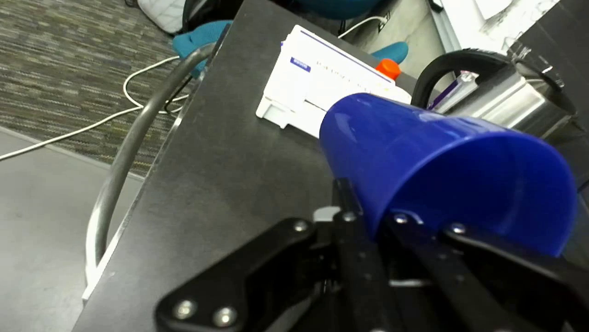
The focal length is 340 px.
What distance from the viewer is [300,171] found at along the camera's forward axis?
19.82 inches

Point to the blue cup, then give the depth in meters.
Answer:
(381, 133), 0.158 meters

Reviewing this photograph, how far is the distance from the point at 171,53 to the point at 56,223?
1087 mm

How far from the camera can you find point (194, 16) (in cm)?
186.2

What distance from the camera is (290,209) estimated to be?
17.90 inches

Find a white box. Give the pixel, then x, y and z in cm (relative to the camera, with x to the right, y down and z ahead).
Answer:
(317,73), at (3.7, -15.4, 55.9)

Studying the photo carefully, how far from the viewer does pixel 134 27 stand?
1.870 meters

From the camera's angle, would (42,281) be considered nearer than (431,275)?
No

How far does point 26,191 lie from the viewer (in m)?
1.177

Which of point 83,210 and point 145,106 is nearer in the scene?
point 145,106

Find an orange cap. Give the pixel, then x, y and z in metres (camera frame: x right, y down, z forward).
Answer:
(389, 68), at (0.215, -0.225, 0.769)

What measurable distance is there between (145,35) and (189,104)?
1663 mm

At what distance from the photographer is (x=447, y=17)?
4.470ft

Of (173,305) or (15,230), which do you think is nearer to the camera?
(173,305)

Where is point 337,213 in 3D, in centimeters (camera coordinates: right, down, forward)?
(1.7, 1.8, 13.2)

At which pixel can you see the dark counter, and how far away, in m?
[239,184], 0.442 m

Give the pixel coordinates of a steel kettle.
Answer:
[511, 99]

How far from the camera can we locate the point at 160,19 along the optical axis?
189.3 centimetres

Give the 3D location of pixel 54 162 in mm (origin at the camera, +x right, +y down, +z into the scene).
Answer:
(-909, -18, 1273)

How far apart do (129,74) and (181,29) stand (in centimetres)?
43.2

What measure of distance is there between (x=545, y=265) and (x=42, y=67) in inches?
73.44

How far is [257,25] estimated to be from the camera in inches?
27.21
